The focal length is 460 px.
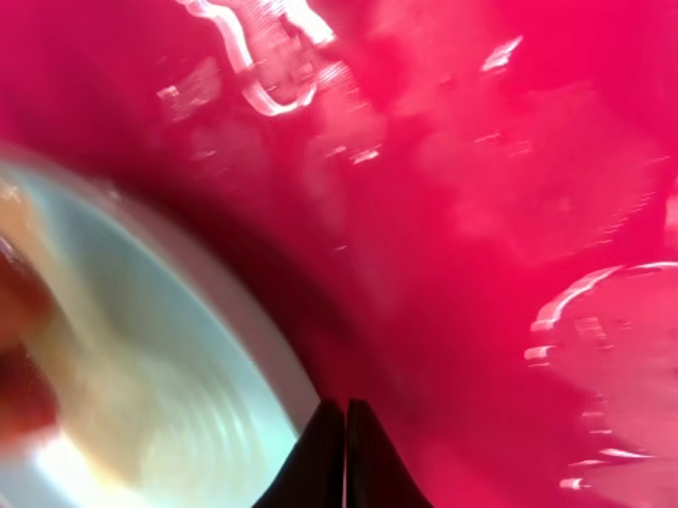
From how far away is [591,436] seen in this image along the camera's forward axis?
0.304 feet

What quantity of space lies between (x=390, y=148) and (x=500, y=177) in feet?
0.068

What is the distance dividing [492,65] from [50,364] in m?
0.171

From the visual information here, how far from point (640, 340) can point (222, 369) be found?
0.101 meters

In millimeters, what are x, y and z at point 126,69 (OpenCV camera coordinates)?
(-48, -42, 104)

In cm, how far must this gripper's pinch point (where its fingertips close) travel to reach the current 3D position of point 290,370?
2.6

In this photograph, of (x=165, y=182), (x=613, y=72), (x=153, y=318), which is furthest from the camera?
(x=153, y=318)

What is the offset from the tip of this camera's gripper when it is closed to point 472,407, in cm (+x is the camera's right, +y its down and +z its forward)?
(2.9, 0.0, 0.7)

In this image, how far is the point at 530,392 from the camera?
94 millimetres

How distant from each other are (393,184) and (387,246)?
13mm

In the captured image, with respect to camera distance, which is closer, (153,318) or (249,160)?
(249,160)

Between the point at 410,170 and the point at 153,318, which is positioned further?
the point at 153,318

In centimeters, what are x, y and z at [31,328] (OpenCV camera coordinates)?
(-10.6, 2.6, 15.8)

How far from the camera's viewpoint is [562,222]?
0.259ft

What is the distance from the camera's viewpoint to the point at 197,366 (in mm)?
133

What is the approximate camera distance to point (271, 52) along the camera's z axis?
0.088 metres

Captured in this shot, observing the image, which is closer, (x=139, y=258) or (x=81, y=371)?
(x=139, y=258)

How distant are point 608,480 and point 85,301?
0.489ft

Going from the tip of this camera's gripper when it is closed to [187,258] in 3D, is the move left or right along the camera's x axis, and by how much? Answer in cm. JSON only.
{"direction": "left", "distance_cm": 4.0}

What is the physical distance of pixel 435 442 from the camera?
11.0 cm

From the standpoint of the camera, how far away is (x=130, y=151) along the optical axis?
11.3cm

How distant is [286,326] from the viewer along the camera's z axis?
11.5cm

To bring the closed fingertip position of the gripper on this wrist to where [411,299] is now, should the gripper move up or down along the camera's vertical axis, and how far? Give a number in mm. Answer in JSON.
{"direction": "up", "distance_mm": 25}

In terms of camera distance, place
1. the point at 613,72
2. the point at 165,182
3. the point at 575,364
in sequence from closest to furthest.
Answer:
the point at 613,72, the point at 575,364, the point at 165,182

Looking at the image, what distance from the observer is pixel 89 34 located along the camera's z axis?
0.342 feet

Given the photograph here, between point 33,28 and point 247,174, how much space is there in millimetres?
66

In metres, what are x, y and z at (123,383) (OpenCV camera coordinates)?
(-0.072, 0.043, 0.153)
